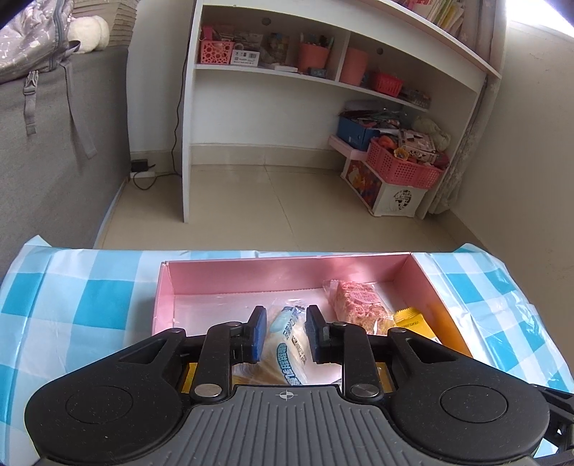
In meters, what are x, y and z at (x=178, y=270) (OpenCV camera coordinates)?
(-0.093, 0.019, 0.215)

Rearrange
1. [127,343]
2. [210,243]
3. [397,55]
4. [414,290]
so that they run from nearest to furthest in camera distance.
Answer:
[127,343]
[414,290]
[210,243]
[397,55]

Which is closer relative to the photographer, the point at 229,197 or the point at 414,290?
the point at 414,290

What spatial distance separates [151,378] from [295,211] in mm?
910

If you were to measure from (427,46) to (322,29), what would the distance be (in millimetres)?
405

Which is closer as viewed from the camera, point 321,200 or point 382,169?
point 382,169

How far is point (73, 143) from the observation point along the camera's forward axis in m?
0.399

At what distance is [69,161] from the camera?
39.6 centimetres

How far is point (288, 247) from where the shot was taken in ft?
2.650

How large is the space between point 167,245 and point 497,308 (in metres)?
0.775

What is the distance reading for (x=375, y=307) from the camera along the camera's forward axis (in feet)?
0.669

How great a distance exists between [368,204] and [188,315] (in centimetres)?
97.0

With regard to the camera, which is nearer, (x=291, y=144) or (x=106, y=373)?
(x=106, y=373)

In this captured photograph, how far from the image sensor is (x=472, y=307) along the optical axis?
0.962 ft

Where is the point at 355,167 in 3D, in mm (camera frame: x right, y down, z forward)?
(301, -358, 1132)

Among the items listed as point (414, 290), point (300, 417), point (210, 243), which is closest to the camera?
point (300, 417)

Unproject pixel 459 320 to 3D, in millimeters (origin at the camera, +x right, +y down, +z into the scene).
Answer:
(210, 88, 272)

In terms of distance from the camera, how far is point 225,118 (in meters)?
0.985

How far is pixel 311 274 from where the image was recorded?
0.845 feet

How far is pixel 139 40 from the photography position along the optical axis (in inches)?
23.93

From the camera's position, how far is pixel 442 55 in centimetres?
57.5

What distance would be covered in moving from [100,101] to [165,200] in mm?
425

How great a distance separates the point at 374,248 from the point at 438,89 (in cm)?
76.0
